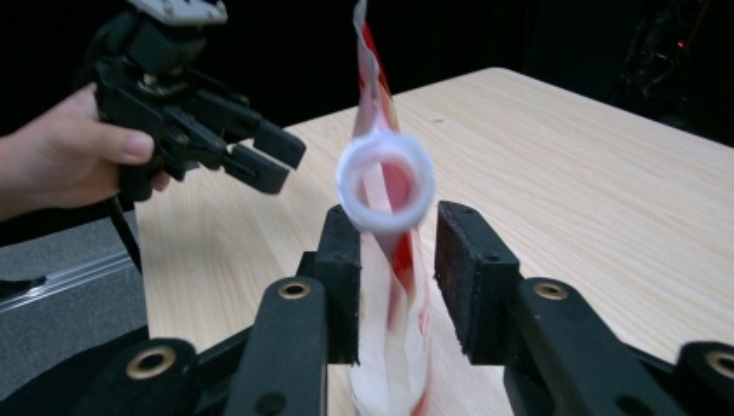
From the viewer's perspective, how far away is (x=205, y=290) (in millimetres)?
308

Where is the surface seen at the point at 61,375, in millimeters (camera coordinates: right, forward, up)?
(-278, 341, -153)

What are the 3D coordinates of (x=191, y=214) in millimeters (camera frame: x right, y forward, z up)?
(-182, 390, -7)

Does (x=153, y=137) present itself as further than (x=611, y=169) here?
No

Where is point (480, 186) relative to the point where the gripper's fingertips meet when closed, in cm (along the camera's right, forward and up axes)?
(11.0, 27.9, 2.9)

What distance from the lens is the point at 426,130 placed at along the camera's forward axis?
0.492 m

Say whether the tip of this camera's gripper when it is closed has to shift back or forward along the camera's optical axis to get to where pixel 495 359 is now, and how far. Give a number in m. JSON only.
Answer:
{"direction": "back", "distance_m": 0.033}

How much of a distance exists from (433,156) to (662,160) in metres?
0.246

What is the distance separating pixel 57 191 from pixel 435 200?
309 millimetres

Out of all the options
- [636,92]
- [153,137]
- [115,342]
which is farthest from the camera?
[636,92]

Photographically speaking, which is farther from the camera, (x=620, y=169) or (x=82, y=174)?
(x=620, y=169)

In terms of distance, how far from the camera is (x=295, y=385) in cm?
4.7

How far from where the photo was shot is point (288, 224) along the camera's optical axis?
1.198ft

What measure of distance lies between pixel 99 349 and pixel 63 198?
178mm

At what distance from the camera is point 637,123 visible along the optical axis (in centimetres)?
47.3

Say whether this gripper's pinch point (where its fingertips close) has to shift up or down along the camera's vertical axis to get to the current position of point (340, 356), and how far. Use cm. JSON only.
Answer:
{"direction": "down", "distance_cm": 2.4}

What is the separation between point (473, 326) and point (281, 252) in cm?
27.6

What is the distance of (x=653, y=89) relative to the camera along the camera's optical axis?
1626 mm

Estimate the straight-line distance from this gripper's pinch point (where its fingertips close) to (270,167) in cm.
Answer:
15.3

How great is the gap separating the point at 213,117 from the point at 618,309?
1.072ft

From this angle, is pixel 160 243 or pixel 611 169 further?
pixel 611 169

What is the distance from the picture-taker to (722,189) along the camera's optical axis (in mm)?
361

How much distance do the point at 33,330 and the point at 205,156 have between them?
4.074ft

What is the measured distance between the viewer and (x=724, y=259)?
11.64 inches

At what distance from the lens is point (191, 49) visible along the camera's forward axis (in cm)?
25.1

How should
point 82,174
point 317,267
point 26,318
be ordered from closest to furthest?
point 317,267, point 82,174, point 26,318

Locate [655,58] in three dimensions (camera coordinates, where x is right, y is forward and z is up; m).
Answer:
(1.204, 1.555, 0.623)
